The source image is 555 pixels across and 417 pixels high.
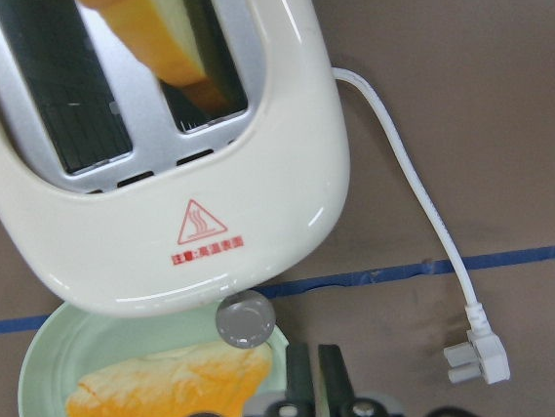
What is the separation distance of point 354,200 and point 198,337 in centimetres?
14.4

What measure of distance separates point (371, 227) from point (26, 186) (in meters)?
0.22

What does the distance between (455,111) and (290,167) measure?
192 millimetres

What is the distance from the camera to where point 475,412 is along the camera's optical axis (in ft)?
1.08

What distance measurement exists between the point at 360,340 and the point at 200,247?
0.676ft

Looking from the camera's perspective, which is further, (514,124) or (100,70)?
(514,124)

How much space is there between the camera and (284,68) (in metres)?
0.15

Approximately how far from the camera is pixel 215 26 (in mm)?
159

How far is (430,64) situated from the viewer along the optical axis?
29.3 centimetres

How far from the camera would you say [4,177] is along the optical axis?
152 millimetres

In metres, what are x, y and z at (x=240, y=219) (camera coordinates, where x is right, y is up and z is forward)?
(-0.013, -0.004, 0.153)

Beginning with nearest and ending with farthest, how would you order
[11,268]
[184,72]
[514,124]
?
[184,72] < [514,124] < [11,268]

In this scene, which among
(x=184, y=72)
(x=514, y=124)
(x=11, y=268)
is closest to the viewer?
(x=184, y=72)

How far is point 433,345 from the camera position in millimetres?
323

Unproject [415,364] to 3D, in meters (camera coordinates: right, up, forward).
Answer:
(0.099, -0.113, 0.325)

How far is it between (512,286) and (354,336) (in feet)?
0.38

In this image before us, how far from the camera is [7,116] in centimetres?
15.2

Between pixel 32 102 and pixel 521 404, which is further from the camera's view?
pixel 521 404

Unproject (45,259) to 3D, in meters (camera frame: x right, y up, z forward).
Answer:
(-0.081, -0.018, 0.157)

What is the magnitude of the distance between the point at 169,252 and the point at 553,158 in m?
0.27

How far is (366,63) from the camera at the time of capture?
294mm

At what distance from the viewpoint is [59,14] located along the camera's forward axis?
0.18 metres

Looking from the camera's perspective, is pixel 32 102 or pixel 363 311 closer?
pixel 32 102
